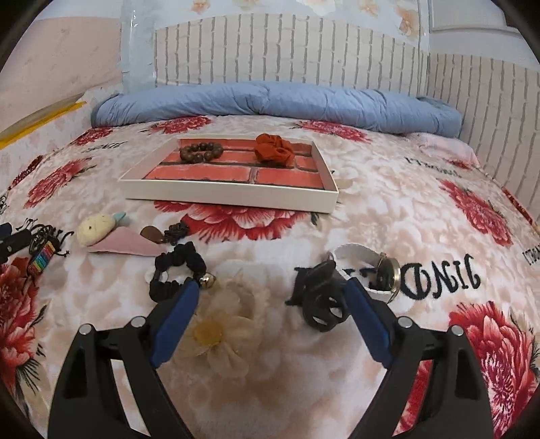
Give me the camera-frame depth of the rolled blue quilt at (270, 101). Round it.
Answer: About 76 cm.
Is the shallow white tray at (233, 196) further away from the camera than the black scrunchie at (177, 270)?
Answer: yes
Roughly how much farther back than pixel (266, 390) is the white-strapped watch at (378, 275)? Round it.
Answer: Depth difference is 8 cm.
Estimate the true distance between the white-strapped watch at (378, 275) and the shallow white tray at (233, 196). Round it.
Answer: Straight line: 20 cm.
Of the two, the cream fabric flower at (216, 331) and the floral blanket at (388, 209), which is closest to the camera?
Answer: Should be the cream fabric flower.
